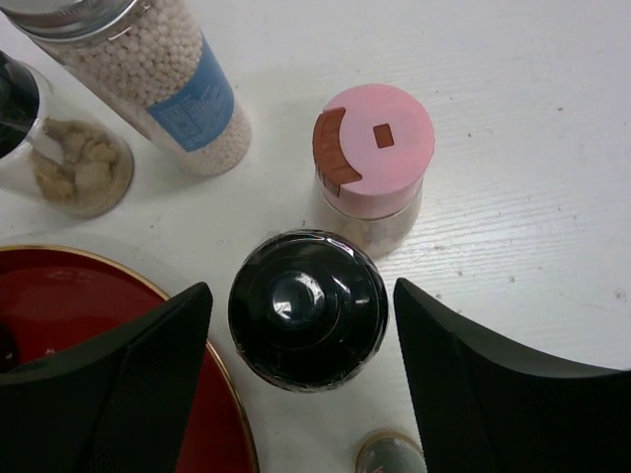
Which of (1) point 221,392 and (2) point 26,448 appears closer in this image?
(2) point 26,448

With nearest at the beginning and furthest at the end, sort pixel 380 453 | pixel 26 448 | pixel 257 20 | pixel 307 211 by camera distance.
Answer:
pixel 26 448 → pixel 380 453 → pixel 307 211 → pixel 257 20

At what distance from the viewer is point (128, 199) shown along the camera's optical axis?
0.27 meters

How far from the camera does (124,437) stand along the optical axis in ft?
0.28

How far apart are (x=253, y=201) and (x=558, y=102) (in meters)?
0.21

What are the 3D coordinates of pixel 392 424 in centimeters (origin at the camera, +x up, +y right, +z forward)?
(-10.9, 4.5, 22.9)

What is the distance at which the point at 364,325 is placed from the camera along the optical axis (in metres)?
0.13

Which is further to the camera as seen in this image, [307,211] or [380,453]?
[307,211]

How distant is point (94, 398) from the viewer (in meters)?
0.07

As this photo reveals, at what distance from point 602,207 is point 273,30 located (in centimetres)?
25.0

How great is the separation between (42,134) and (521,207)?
0.27 meters

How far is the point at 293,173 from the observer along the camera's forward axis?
0.26 meters

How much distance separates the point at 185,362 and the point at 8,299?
0.715 feet

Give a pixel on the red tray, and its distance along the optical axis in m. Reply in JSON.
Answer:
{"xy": [101, 285], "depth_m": 0.258}

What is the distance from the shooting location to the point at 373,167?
149mm

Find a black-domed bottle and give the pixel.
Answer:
[308,311]

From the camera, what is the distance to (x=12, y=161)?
19.3cm

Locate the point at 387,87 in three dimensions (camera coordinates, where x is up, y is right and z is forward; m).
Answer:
(0.058, 0.028, 0.154)

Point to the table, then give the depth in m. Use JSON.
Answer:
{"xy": [516, 225], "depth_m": 0.244}

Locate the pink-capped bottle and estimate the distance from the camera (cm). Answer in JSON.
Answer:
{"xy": [374, 154], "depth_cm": 14.9}

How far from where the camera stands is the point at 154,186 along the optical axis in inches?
10.70
